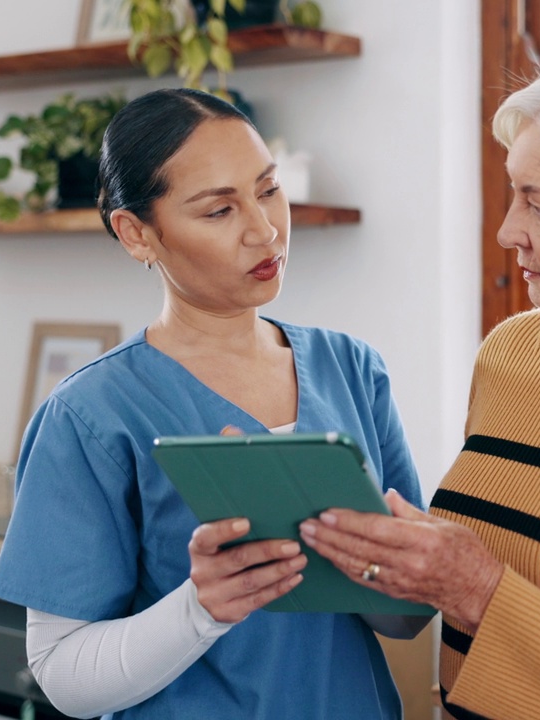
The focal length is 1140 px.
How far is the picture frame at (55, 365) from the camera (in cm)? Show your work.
Edge pixels: (121, 329), (12, 457)
Real size ≈ 41.6 cm
Apparent size = sqrt((121 - 12)^2 + (457 - 329)^2) = 168 px
Distance from the camera = focal length * real size / apparent size = 1140 * 41.6 / 168 = 282.3 cm
